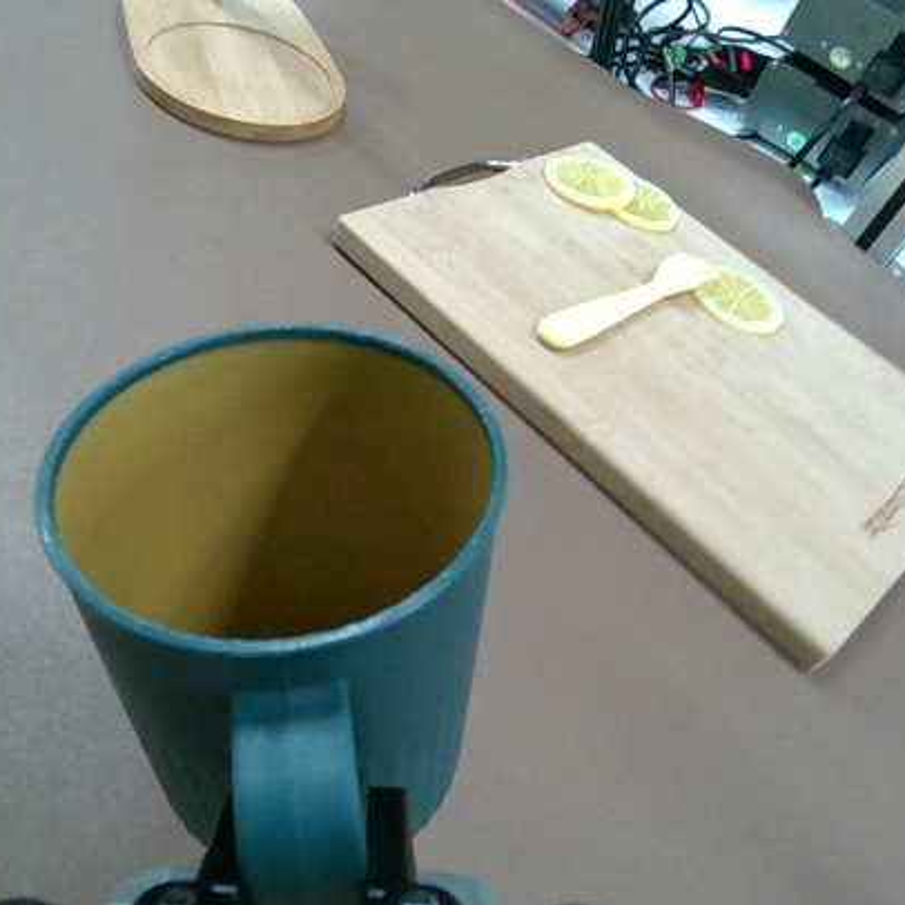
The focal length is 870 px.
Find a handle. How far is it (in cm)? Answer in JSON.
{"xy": [299, 808], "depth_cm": 12.3}
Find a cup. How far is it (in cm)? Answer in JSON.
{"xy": [273, 500], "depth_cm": 21.1}
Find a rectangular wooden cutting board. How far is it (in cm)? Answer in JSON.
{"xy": [783, 458], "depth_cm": 43.7}
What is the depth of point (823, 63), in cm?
69.3
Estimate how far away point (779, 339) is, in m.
0.502
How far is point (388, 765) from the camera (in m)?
0.161
